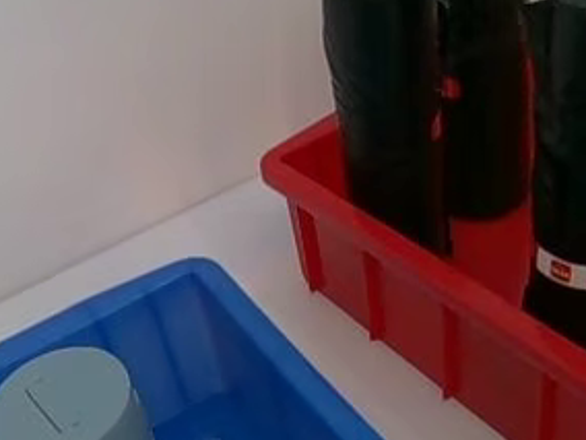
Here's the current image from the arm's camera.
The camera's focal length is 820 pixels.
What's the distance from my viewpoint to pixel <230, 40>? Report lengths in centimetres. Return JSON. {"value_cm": 45}
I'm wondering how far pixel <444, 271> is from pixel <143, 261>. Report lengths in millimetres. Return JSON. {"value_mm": 201}
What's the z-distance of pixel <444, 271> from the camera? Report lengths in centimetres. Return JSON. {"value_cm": 29}
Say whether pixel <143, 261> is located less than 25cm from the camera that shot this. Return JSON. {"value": false}
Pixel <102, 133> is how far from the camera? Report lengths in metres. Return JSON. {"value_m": 0.42}
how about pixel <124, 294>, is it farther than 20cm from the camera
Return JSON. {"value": true}
